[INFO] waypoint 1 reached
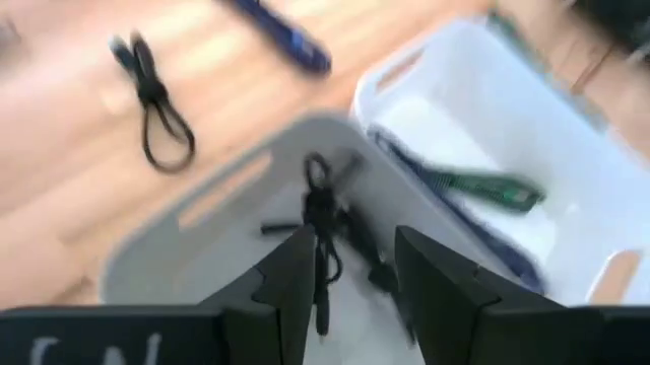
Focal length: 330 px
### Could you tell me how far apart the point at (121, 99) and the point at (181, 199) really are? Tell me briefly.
I get 14.2 centimetres.

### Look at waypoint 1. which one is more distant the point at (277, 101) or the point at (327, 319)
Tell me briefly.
Farther: the point at (277, 101)

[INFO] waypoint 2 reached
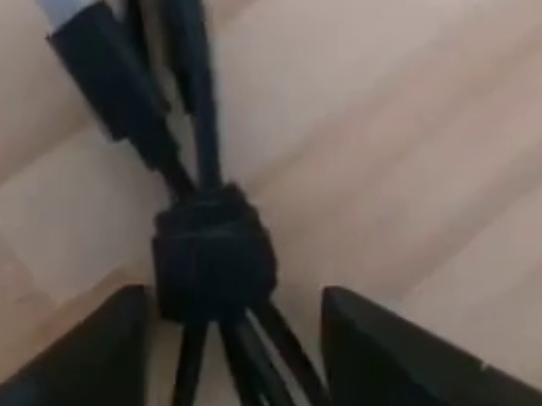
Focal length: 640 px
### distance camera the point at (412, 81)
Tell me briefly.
About 10.7 centimetres from the camera.

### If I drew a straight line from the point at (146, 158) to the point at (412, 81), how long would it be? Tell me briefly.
roughly 4.7 centimetres

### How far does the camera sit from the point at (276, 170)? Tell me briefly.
The depth is 10.3 centimetres.

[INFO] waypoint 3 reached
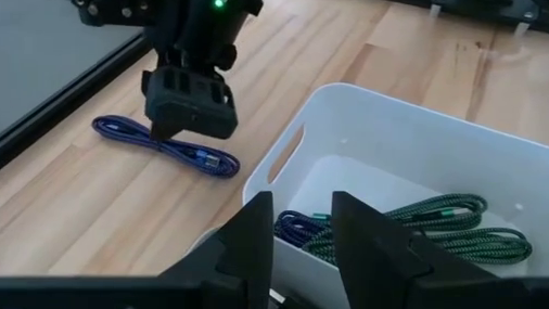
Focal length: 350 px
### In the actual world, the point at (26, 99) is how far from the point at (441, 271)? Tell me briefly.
About 213.7 centimetres apart.

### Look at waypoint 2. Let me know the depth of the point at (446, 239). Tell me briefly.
Around 11.2 centimetres.

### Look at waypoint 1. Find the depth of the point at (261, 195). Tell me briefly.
It's 20.4 centimetres away.

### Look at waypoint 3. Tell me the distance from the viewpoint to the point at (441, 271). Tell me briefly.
6.1 centimetres.

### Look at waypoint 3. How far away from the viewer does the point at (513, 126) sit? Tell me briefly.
Roughly 34.6 centimetres from the viewpoint.

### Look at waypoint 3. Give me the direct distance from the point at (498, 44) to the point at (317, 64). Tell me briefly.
Estimated: 22.5 centimetres.

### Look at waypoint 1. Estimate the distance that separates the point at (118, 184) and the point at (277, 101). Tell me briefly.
Around 12.7 centimetres.

